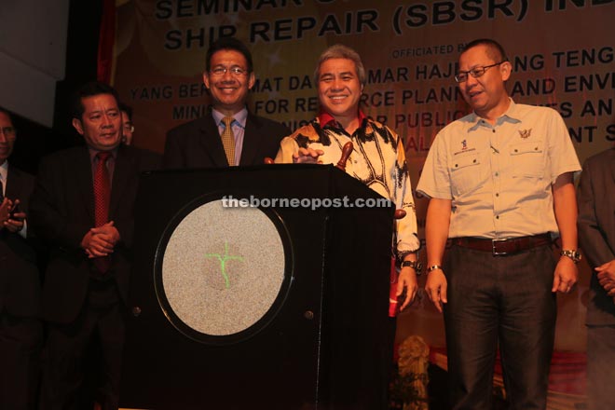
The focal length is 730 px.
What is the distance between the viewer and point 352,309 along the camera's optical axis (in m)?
1.38

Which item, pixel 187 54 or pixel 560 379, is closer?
pixel 560 379

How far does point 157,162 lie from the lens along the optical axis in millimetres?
3354

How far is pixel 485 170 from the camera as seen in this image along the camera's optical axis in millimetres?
2971

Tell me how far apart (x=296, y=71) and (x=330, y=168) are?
14.6 feet

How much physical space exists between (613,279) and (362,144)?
1.20m

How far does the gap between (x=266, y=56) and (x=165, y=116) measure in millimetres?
981

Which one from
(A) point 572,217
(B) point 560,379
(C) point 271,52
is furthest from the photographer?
(C) point 271,52

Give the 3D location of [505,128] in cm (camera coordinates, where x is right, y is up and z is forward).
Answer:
(82, 32, 302)

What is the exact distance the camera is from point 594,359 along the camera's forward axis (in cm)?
310

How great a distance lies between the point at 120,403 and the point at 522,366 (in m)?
1.83

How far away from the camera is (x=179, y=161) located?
2.57m

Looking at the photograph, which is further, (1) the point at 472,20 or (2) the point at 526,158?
(1) the point at 472,20

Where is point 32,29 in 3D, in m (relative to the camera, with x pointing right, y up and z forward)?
(-2.15, 1.37, 5.71)

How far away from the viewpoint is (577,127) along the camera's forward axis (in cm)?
477

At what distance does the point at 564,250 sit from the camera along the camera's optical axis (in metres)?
2.79

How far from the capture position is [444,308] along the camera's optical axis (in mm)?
2926

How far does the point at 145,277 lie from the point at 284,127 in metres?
1.70

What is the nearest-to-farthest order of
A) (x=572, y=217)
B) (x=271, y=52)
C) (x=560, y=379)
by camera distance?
(x=572, y=217)
(x=560, y=379)
(x=271, y=52)

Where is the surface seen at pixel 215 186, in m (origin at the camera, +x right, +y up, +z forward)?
(-0.16, 0.03, 1.29)

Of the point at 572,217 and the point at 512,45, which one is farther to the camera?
the point at 512,45

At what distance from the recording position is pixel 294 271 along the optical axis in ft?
3.98

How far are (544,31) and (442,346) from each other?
7.33 ft
